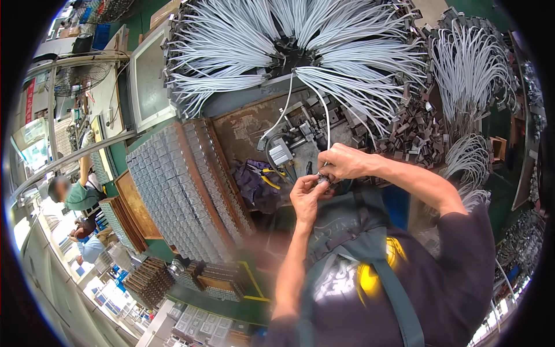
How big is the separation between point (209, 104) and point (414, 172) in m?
0.687

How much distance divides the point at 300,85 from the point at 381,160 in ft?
1.114

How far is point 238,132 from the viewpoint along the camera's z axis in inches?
24.35

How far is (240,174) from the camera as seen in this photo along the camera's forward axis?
0.634 metres

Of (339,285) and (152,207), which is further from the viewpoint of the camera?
(152,207)

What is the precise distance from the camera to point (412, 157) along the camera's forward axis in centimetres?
49.0

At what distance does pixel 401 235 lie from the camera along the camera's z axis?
28.7cm

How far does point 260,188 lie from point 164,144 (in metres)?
0.372

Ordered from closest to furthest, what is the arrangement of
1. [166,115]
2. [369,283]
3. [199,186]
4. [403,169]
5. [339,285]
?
[369,283], [339,285], [403,169], [199,186], [166,115]

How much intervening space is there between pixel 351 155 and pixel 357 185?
25.1 centimetres

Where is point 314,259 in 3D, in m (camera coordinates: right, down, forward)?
(0.075, 0.198, 0.363)

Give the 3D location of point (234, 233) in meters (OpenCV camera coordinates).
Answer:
(-0.165, 0.221, 0.590)

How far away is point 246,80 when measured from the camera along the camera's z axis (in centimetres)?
47.8

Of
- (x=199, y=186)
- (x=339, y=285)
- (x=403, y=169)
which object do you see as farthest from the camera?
(x=199, y=186)

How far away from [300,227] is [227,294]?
2.024 meters

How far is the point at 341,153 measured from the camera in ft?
1.145

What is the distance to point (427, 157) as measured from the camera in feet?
1.552

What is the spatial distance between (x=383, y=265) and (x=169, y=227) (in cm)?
68.3

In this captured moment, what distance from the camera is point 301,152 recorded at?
1.746 ft

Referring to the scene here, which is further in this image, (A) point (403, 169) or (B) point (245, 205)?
(B) point (245, 205)

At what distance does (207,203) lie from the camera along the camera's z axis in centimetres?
51.1

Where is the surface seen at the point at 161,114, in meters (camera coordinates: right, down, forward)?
(-0.577, -0.276, 0.678)

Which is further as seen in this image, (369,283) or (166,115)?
(166,115)
